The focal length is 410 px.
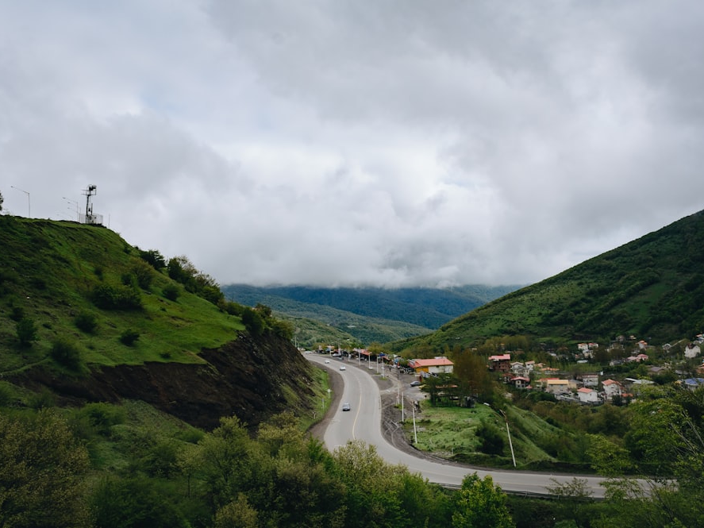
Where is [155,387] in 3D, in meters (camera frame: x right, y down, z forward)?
(-17.46, 10.98, 36.37)

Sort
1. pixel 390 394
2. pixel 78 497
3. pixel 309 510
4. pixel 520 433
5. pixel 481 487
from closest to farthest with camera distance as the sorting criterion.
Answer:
pixel 78 497, pixel 309 510, pixel 481 487, pixel 520 433, pixel 390 394

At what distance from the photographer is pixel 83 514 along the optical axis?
17.2 metres

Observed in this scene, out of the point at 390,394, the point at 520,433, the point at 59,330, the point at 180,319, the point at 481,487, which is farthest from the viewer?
the point at 390,394

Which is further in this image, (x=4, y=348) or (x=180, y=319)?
(x=180, y=319)

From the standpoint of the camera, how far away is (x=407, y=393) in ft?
259

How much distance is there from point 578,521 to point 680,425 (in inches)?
584

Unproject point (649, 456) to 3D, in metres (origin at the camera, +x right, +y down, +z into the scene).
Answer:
(17.56, 11.35, 23.79)

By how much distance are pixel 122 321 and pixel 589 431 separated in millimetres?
77724

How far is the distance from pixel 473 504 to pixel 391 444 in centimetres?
2295

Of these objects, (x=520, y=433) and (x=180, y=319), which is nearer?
(x=180, y=319)

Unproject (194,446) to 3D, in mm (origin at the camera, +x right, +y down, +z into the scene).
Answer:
(-10460, 12105, 27011)

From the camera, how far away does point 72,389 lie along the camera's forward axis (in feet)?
98.8

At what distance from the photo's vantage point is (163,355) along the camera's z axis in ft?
130

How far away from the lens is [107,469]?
23832 millimetres

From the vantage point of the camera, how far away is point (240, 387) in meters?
44.8

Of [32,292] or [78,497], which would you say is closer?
[78,497]

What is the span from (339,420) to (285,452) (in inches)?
1306

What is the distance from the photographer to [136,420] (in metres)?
32.2

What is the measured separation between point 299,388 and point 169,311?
23144 mm

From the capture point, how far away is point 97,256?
5197cm

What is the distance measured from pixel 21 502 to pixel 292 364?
5319cm

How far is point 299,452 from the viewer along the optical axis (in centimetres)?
2805
